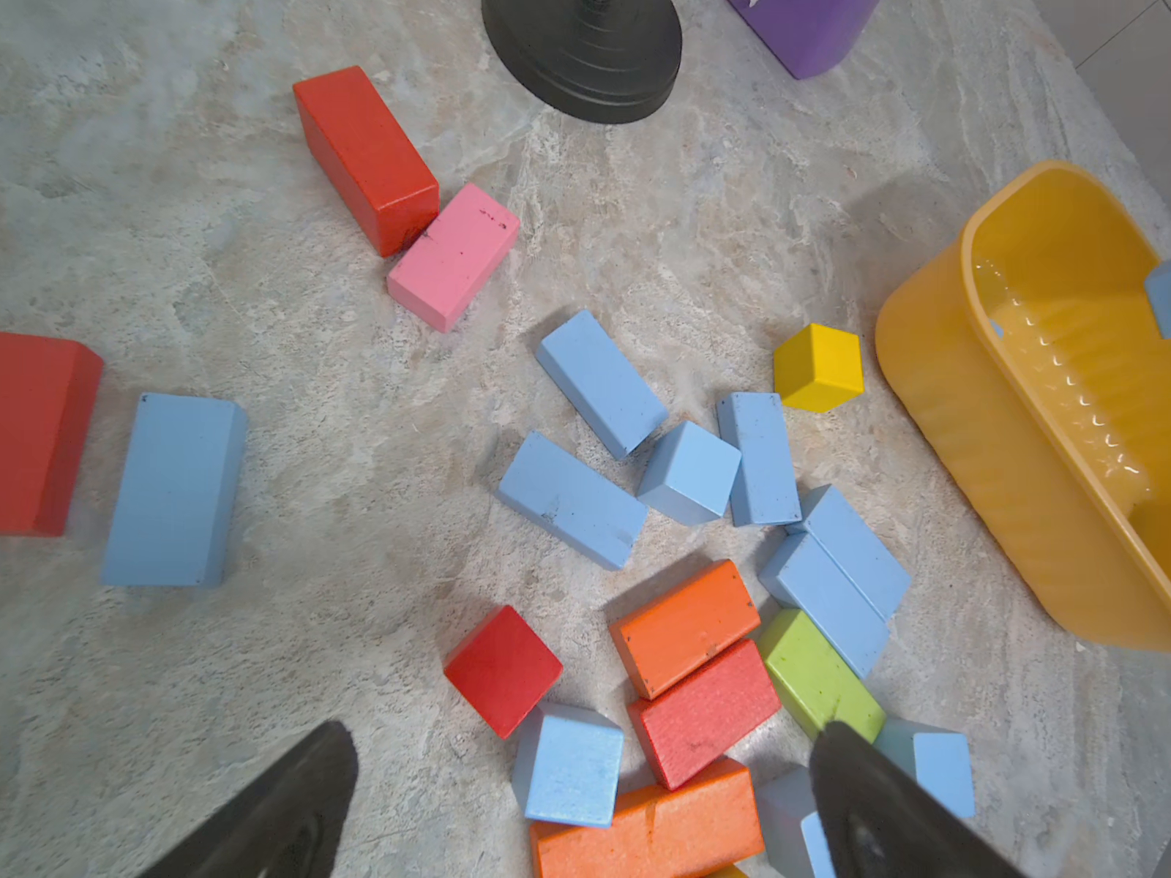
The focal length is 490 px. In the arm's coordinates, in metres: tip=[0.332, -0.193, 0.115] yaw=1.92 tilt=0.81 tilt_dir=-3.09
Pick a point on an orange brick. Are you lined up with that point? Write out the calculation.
Orange brick: pixel (685, 626)
Spot straight below the gripper: (523, 689)
Gap right in the picture ≈ 0.067 m
Gap up in the picture ≈ 0.017 m
Picture right, in the arm's axes = (cos(yaw), sin(yaw)) = (cos(1.92), sin(1.92)) = (-0.342, 0.940)
Picture up, in the arm's axes = (-sin(yaw), cos(yaw)) = (-0.940, -0.342)
Move = gap right × picture right + gap up × picture up = 0.067 × (-0.342, 0.940) + 0.017 × (-0.940, -0.342) = (-0.039, 0.057) m
Goal = tip + move = (0.332, -0.193) + (-0.039, 0.057) = (0.293, -0.136) m
Length of the move = √((-0.039)² + 0.057²) = 0.069 m
Lined up (within 0.02 m)? 0.069 ≥ 0.02, so no
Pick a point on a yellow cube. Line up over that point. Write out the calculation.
Yellow cube: pixel (817, 369)
Spot straight below the gripper: (523, 689)
Gap right in the picture ≈ 0.133 m
Gap up in the picture ≈ 0.123 m
Picture right, in the arm's axes = (cos(yaw), sin(yaw)) = (cos(1.92), sin(1.92)) = (-0.342, 0.940)
Picture up, in the arm's axes = (-sin(yaw), cos(yaw)) = (-0.940, -0.342)
Move = gap right × picture right + gap up × picture up = 0.133 × (-0.342, 0.940) + 0.123 × (-0.940, -0.342) = (-0.161, 0.083) m
Goal = tip + move = (0.332, -0.193) + (-0.161, 0.083) = (0.171, -0.110) m
Length of the move = √((-0.161)² + 0.083²) = 0.181 m
Already lined up (within 0.02 m)? 0.181 ≥ 0.02, so no
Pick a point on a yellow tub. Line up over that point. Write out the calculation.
Yellow tub: pixel (969, 457)
Spot straight below the gripper: (523, 689)
Gap right in the picture ≈ 0.229 m
Gap up in the picture ≈ 0.093 m
Picture right, in the arm's axes = (cos(yaw), sin(yaw)) = (cos(1.92), sin(1.92)) = (-0.342, 0.940)
Picture up, in the arm's axes = (-sin(yaw), cos(yaw)) = (-0.940, -0.342)
Move = gap right × picture right + gap up × picture up = 0.229 × (-0.342, 0.940) + 0.093 × (-0.940, -0.342) = (-0.166, 0.183) m
Goal = tip + move = (0.332, -0.193) + (-0.166, 0.183) = (0.166, -0.010) m
Length of the move = √((-0.166)² + 0.183²) = 0.247 m
Already lined up (within 0.02 m)? 0.247 ≥ 0.02, so no
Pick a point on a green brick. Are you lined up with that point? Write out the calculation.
Green brick: pixel (817, 677)
Spot straight below the gripper: (523, 689)
Gap right in the picture ≈ 0.127 m
Gap up in the picture ≈ -0.003 m
Picture right, in the arm's axes = (cos(yaw), sin(yaw)) = (cos(1.92), sin(1.92)) = (-0.342, 0.940)
Picture up, in the arm's axes = (-sin(yaw), cos(yaw)) = (-0.940, -0.342)
Move = gap right × picture right + gap up × picture up = 0.127 × (-0.342, 0.940) + (-0.003) × (-0.940, -0.342) = (-0.041, 0.120) m
Goal = tip + move = (0.332, -0.193) + (-0.041, 0.120) = (0.291, -0.073) m
Length of the move = √((-0.041)² + 0.120²) = 0.127 m
Lined up (within 0.02 m)? 0.127 ≥ 0.02, so no
